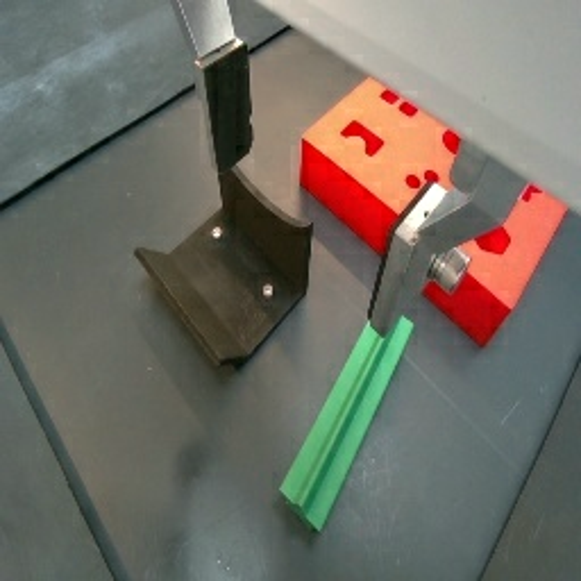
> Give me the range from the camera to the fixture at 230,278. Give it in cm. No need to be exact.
roughly 34cm
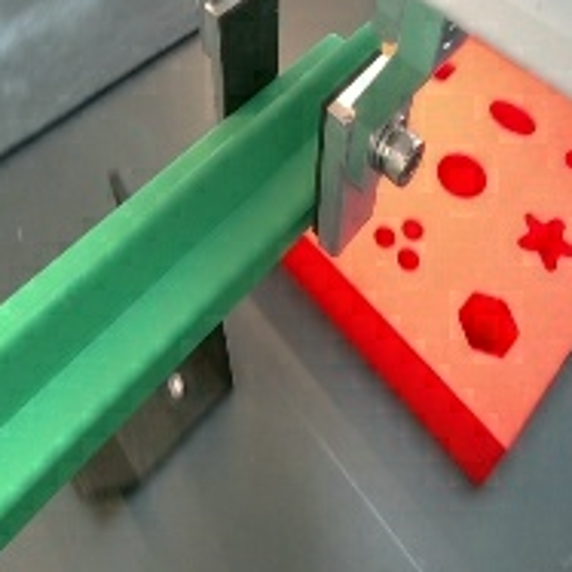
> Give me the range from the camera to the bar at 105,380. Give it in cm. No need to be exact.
roughly 12cm
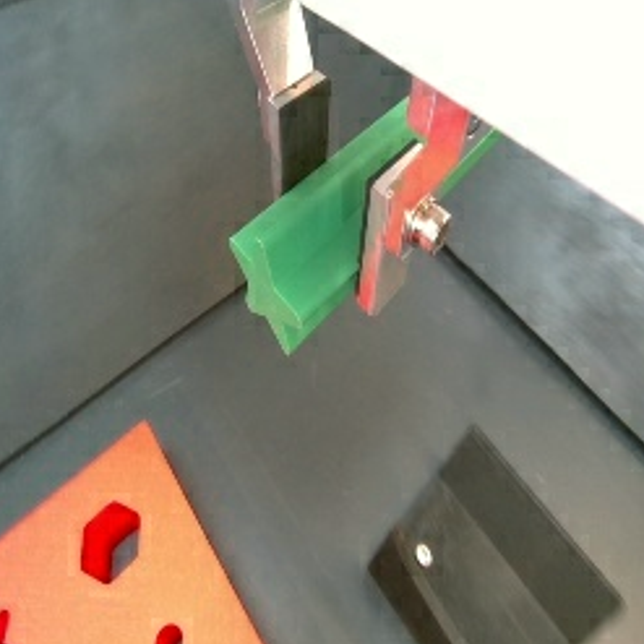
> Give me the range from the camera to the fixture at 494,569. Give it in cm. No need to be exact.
roughly 29cm
